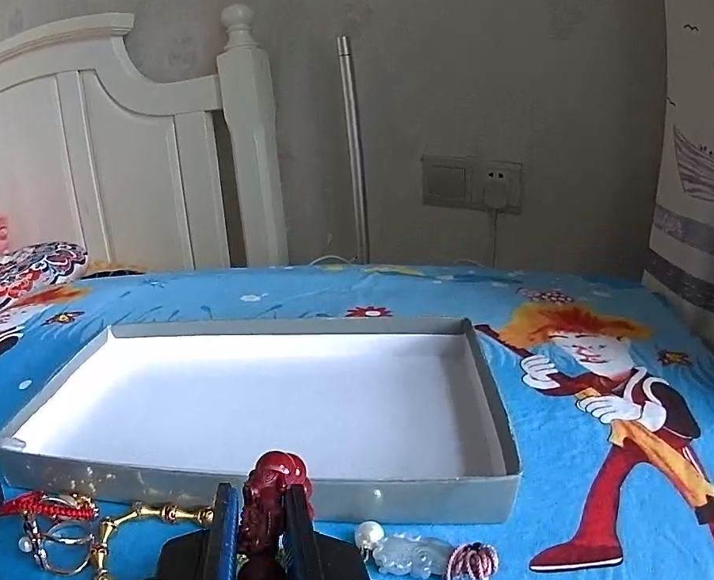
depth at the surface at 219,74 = 80.5 centimetres
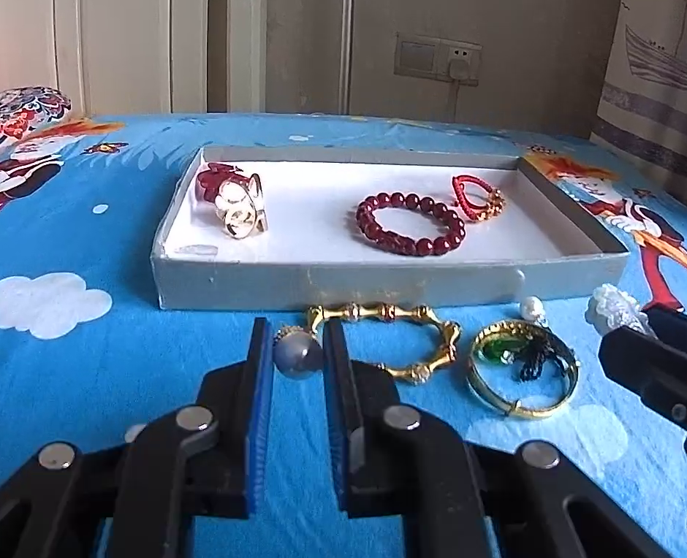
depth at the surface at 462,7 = 74.8 centimetres
